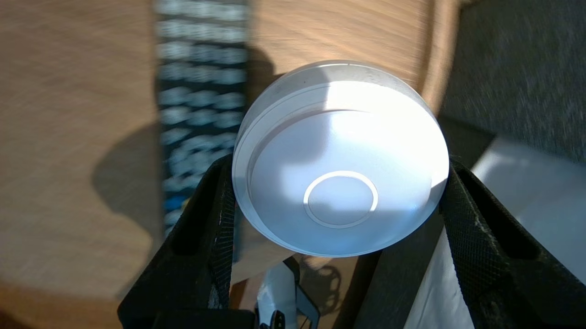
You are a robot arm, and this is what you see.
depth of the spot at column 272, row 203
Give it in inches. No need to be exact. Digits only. 4
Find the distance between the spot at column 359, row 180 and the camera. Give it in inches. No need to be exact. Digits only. 4
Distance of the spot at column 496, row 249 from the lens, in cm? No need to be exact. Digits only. 7
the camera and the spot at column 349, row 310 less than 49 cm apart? No
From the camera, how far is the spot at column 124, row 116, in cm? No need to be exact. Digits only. 19
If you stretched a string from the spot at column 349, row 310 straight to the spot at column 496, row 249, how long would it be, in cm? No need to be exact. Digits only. 102
